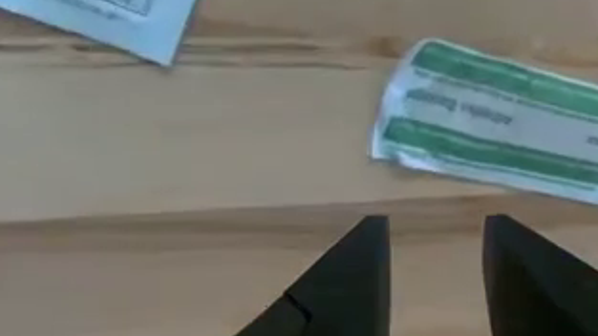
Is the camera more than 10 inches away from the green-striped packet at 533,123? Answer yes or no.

no

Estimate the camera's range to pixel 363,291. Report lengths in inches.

3.0 inches or so.

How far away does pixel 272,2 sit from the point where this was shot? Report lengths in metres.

0.134 metres.

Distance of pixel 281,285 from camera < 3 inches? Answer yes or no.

no

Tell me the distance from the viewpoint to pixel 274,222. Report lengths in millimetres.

Somewhere near 160 millimetres.

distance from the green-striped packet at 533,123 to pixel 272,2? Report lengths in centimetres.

Roughly 7.3 centimetres.

